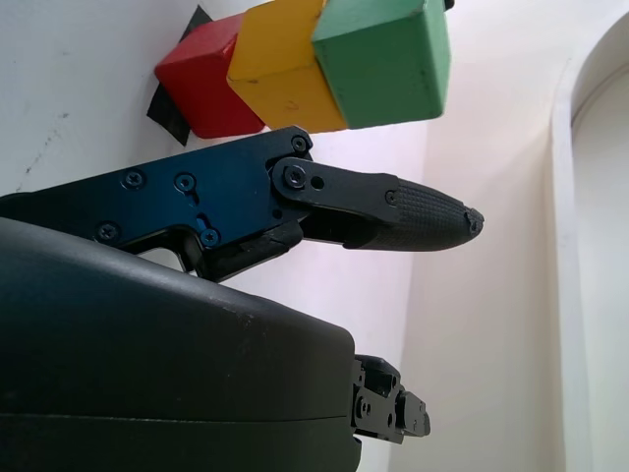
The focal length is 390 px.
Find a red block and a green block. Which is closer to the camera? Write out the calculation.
Red block: at (193, 73), depth ≈ 20.2 cm
Green block: at (383, 49), depth ≈ 15.2 cm
Depths: 15.2 < 20.2
Answer: green block
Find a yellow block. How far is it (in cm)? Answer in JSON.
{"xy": [276, 76], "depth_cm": 17.4}
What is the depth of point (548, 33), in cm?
85.7
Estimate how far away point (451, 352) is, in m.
0.68
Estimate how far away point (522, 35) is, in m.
0.88
